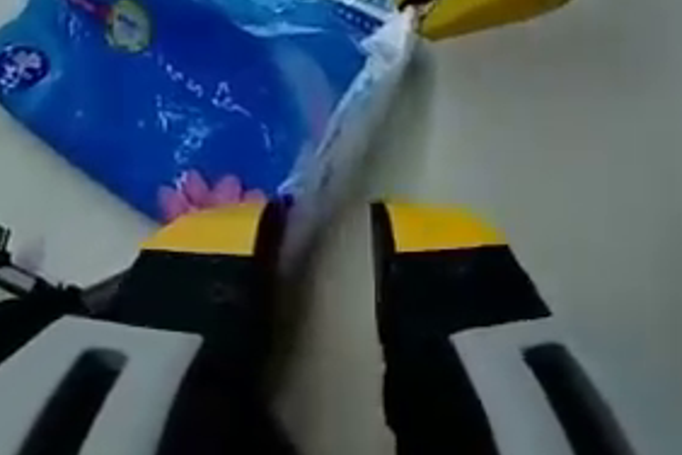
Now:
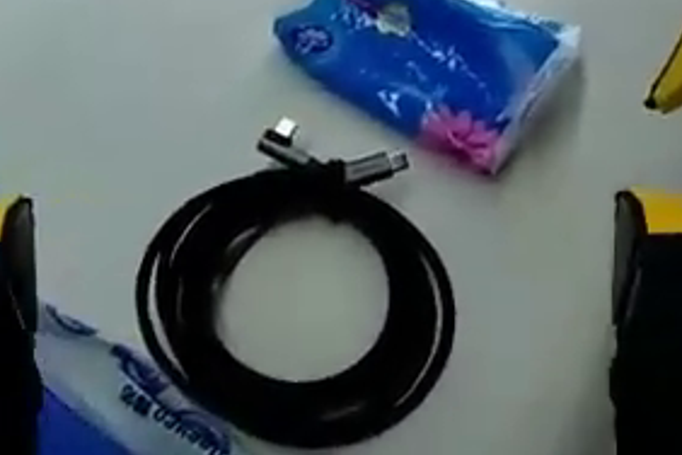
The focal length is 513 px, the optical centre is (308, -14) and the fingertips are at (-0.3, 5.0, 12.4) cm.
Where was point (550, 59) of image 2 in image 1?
[356, 84]
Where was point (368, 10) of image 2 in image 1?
[95, 16]
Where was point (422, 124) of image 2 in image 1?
[162, 205]
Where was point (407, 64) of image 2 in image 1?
[151, 98]
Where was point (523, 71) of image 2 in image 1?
[318, 105]
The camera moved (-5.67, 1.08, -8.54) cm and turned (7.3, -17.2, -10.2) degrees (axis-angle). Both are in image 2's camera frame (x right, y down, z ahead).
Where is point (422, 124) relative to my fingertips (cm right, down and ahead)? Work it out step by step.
Match in image 1: (162, 205)
Lens distortion: too large to triangulate
Depth by eye ≈ 21.1 cm
Right of the camera ≈ 4.9 cm
Down from the camera ≈ 5.9 cm
From the fingertips = (right, down, depth) - fingertips = (4.9, 5.9, 21.1) - (-0.3, 5.0, 12.4) = (5.2, 0.9, 8.7) cm
Between the fingers? no
